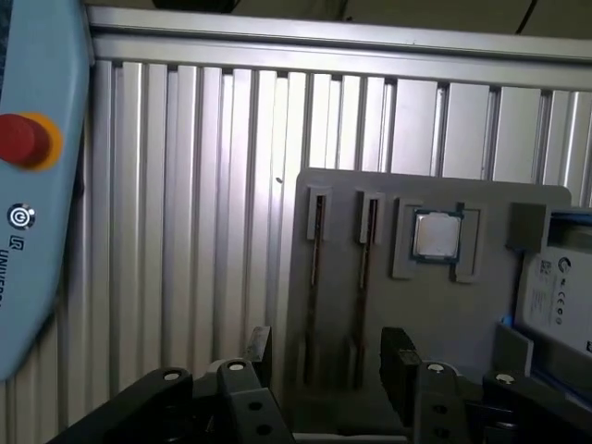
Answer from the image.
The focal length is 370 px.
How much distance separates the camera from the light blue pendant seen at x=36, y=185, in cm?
23.4

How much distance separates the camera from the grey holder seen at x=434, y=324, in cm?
27.6

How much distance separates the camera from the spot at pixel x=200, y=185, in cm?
26.9

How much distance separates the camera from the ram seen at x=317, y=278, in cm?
26.9

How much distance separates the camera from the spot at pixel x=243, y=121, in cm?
26.6

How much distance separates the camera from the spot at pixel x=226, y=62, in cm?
26.1

